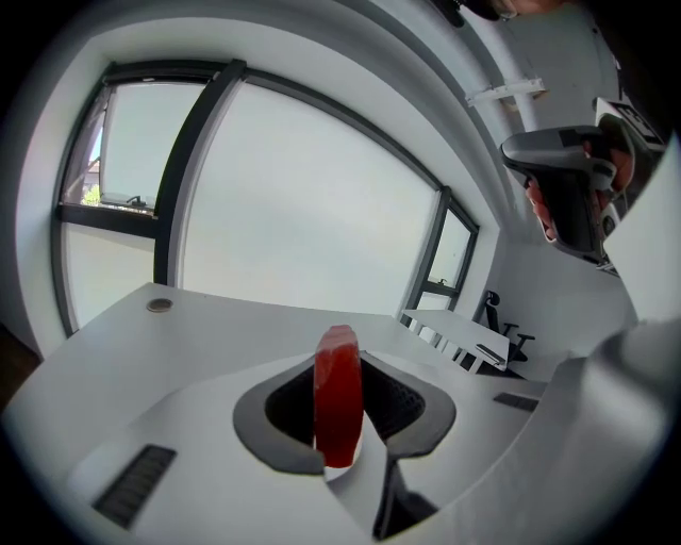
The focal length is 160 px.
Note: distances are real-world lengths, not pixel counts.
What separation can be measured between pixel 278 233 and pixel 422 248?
44.24 inches

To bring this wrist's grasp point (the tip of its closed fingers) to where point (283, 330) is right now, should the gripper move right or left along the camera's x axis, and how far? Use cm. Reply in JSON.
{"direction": "left", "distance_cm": 14.9}

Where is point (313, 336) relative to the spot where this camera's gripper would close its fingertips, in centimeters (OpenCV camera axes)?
(-7.7, 10.6, 28.0)

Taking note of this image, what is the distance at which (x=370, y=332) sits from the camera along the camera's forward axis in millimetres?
497

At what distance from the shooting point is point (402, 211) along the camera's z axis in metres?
1.06

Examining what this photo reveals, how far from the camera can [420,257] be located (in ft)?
4.18

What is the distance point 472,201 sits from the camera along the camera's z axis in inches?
43.92

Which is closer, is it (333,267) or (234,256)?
(234,256)

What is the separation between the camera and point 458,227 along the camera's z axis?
1389mm

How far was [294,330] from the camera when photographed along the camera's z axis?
388 mm

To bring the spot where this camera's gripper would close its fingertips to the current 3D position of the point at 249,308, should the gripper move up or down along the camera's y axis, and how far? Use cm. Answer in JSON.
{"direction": "down", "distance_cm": 4.0}

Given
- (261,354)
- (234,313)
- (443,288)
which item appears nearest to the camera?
(261,354)

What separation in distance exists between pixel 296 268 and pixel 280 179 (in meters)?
0.46

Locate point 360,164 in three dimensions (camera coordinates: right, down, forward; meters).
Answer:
(0.114, -0.643, 0.828)

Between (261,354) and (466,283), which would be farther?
(466,283)

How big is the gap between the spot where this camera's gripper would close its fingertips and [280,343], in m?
0.28

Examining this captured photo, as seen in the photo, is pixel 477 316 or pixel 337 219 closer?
pixel 337 219

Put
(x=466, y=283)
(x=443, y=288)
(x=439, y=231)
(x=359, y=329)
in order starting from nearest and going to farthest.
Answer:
(x=359, y=329)
(x=439, y=231)
(x=443, y=288)
(x=466, y=283)

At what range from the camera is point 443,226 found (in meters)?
1.19

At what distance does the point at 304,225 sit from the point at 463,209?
155.3 cm

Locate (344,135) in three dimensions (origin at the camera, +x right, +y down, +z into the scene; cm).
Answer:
(2.0, -77.8, 73.6)

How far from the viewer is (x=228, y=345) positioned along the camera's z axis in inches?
10.28

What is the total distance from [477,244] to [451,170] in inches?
44.74

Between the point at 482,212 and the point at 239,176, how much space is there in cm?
192.9

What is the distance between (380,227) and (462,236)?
3.832 feet

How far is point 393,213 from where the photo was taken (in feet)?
3.38

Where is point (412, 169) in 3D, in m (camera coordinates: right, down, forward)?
(0.517, -0.756, 0.984)
